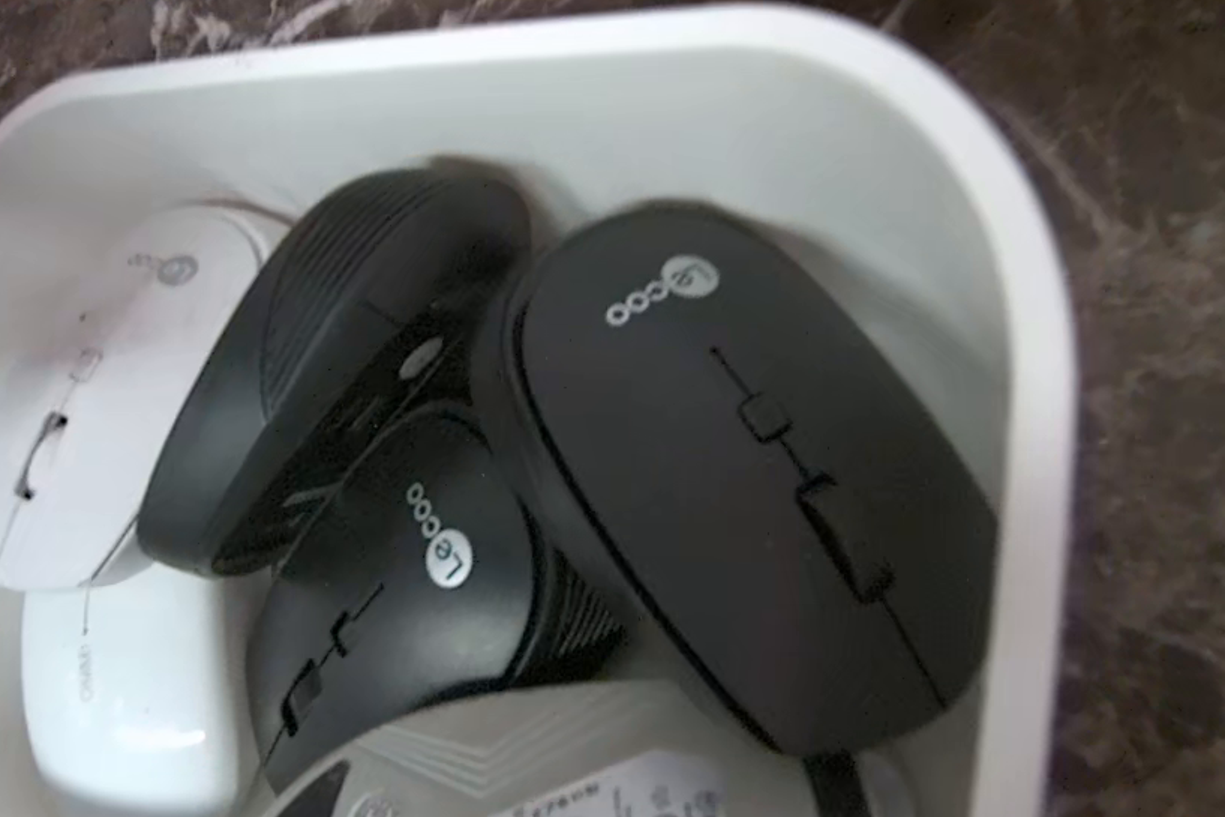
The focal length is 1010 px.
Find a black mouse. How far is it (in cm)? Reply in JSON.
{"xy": [727, 454], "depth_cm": 14.7}
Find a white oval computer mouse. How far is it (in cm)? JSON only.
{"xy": [68, 442], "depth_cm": 20.9}
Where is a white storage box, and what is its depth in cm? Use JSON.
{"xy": [768, 111], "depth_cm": 14.6}
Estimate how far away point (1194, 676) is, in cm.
15.0
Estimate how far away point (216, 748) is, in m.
0.203
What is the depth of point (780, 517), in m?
0.144
